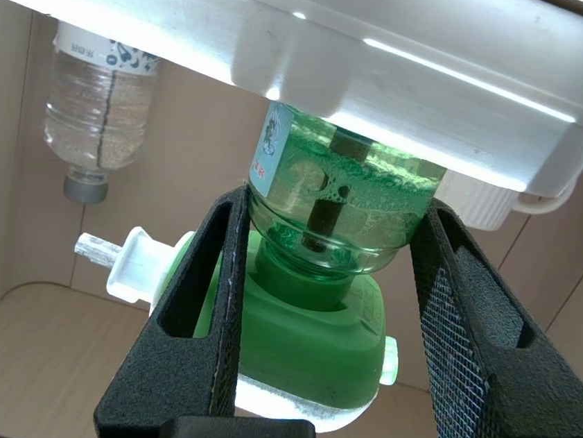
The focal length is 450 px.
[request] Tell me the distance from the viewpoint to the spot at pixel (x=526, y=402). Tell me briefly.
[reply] 0.069 m from the camera.
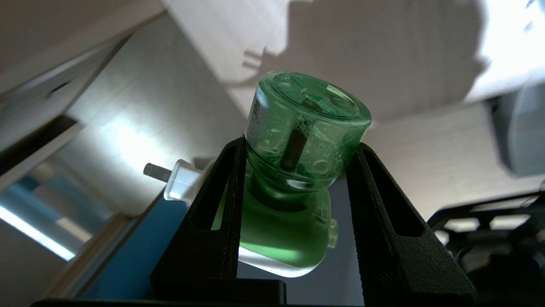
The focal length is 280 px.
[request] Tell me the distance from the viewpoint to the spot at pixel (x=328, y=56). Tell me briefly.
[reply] 0.224 m from the camera.
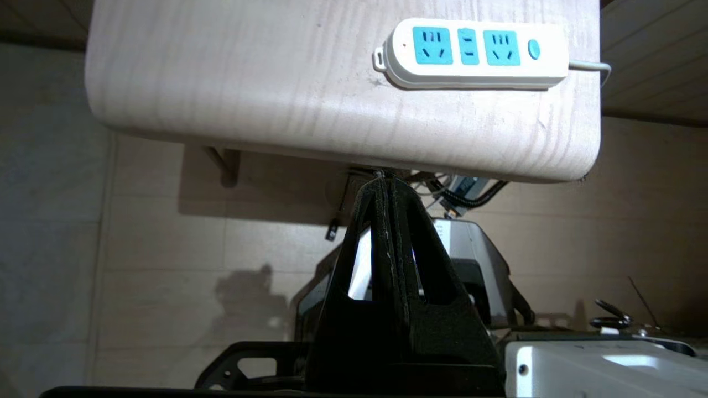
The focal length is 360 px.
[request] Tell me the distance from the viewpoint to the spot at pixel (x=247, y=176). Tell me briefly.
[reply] 1.081 m from the camera.
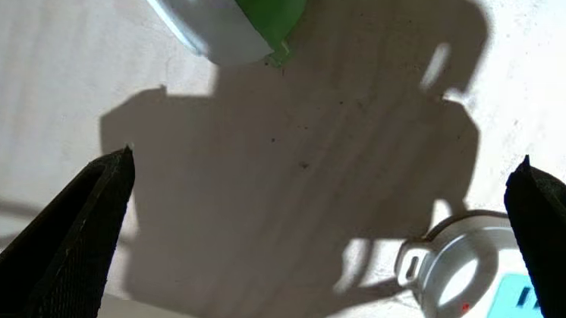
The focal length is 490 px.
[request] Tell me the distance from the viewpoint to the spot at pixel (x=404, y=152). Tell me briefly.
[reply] 0.187 m from the camera.
